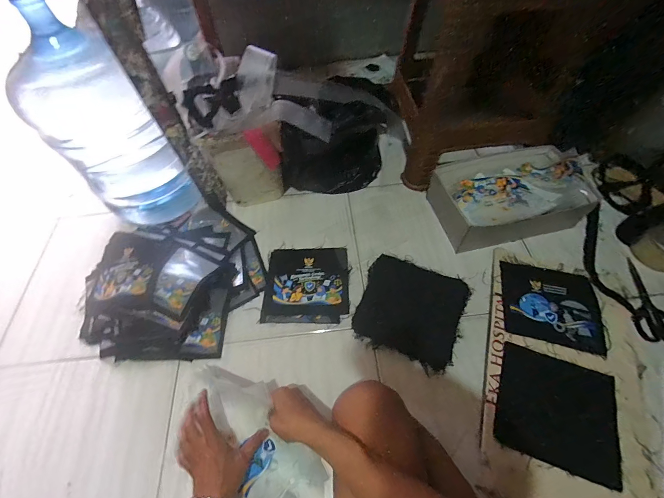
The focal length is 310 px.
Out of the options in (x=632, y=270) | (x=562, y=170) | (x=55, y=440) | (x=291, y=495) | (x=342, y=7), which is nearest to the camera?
(x=291, y=495)

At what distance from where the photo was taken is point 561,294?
0.609 metres

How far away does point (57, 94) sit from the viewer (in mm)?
528

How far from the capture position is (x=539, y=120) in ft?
2.412

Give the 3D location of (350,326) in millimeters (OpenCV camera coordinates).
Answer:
(36, 156, 632)

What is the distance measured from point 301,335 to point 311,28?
1.014 m

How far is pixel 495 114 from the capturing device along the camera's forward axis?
2.767 feet

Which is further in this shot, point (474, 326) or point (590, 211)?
point (590, 211)

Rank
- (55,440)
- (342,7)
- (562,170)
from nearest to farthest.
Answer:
1. (55,440)
2. (562,170)
3. (342,7)

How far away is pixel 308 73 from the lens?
1.147 m

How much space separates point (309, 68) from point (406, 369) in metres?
1.060

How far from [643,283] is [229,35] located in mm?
1283

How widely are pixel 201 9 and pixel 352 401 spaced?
3.689 feet

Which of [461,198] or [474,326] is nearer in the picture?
[474,326]

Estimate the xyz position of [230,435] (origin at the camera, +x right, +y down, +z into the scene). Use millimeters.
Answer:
(-175, 321, 539)

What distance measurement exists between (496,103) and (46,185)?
1320 mm

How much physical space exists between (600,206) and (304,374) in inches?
30.44

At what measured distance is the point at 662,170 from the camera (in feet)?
1.991

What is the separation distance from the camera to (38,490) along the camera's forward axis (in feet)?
1.700

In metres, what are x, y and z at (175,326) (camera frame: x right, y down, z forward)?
(-0.313, 0.155, 0.626)

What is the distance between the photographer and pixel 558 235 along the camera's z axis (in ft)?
2.340

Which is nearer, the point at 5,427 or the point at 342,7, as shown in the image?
the point at 5,427

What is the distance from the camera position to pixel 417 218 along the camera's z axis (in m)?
0.761
